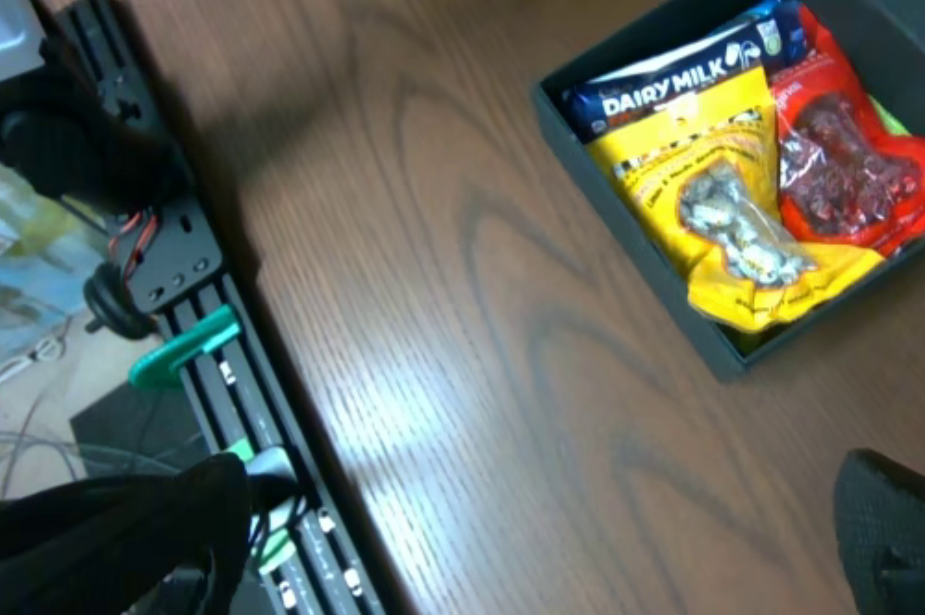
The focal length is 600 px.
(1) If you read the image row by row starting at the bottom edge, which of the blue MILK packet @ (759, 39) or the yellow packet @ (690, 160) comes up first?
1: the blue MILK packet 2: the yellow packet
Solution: 2
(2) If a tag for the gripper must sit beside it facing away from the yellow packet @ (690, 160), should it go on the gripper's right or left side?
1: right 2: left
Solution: 2
